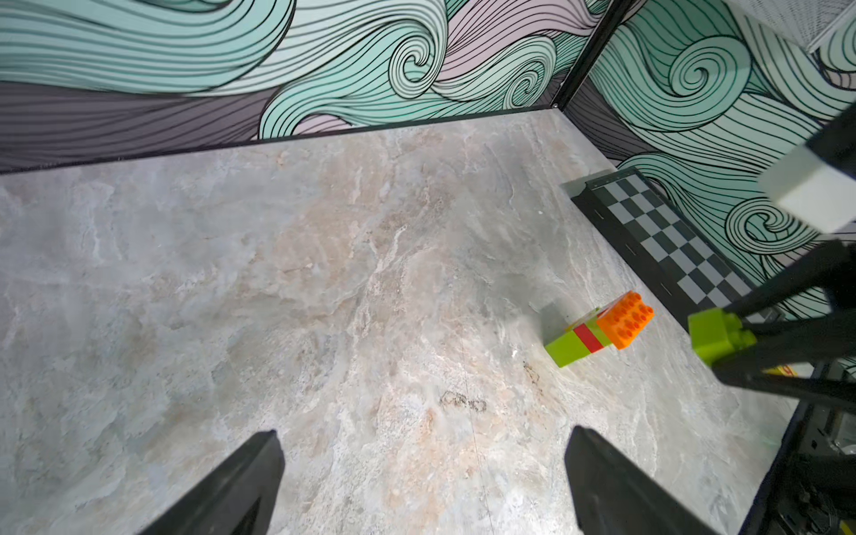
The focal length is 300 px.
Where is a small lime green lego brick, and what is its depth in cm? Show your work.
Location: (720, 337)
Opposite edges: (692, 344), (740, 320)
Apparent span = sqrt((740 - 692)**2 + (344 - 320)**2) = 54 px
True span ~ 3.5 cm
Depth = focal length * true span / apparent span = 300 * 3.5 / 54 = 19.4 cm
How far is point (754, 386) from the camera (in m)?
0.192
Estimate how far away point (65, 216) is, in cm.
32.7
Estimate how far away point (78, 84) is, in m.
0.334
